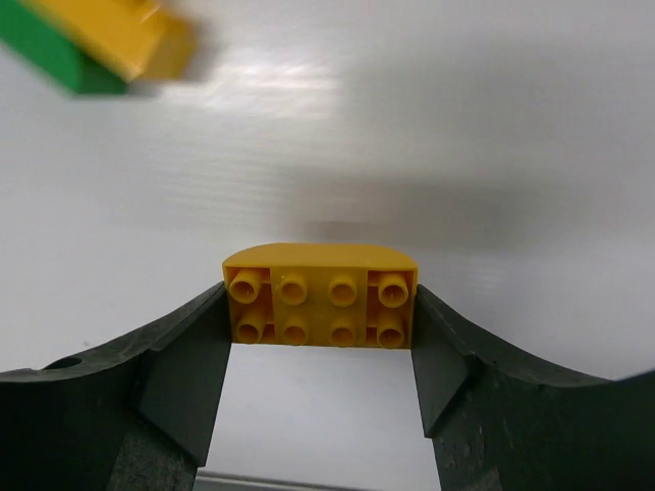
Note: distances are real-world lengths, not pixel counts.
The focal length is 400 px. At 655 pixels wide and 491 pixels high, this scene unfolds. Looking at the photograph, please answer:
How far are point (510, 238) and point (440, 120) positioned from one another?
6.0 cm

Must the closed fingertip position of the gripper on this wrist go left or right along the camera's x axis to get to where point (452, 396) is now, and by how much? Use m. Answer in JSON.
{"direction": "right", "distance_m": 0.031}

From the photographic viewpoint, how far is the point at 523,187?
165 millimetres

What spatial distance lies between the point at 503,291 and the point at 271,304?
0.109 metres

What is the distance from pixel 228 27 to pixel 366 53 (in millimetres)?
53

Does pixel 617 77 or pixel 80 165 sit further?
pixel 80 165

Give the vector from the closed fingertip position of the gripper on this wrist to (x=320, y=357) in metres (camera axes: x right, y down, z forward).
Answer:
(-0.002, 0.038, 0.051)

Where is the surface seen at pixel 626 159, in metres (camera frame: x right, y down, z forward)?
(0.116, -0.033, 0.158)

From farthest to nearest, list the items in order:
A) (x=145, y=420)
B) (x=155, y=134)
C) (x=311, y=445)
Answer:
(x=311, y=445), (x=155, y=134), (x=145, y=420)

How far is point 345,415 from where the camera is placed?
0.212 metres

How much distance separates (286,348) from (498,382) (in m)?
0.147

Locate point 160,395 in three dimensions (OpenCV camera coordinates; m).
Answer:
(-0.038, 0.033, 0.085)

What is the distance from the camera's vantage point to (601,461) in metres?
0.044

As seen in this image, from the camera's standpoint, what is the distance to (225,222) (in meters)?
0.178

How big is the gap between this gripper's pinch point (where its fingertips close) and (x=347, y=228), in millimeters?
38

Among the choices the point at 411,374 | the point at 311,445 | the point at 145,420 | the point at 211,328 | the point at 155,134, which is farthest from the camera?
the point at 311,445

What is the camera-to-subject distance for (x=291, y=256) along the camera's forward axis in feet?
0.433

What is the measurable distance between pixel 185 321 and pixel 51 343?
0.155m

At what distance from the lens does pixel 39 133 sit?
0.169 m

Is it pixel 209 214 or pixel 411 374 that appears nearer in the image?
pixel 209 214

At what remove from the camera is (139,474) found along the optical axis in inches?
3.12

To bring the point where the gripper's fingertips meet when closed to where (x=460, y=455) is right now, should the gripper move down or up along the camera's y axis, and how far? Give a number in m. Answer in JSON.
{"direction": "down", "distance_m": 0.026}

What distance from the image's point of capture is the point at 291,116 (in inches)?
6.32

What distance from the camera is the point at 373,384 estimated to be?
0.668 feet

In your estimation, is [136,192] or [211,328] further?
[136,192]

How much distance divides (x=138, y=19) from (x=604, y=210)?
18.7cm

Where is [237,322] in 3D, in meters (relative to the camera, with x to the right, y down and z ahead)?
(-0.033, 0.027, 0.134)
